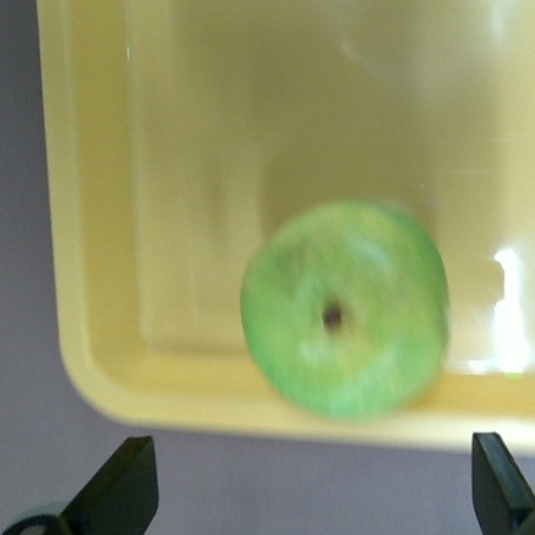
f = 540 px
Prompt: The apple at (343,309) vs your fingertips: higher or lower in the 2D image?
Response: higher

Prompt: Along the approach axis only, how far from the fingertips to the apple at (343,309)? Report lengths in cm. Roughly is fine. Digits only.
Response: 2

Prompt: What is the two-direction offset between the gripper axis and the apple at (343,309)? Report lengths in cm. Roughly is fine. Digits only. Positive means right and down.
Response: (1, -4)

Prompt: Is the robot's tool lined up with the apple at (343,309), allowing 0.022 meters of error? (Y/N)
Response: N

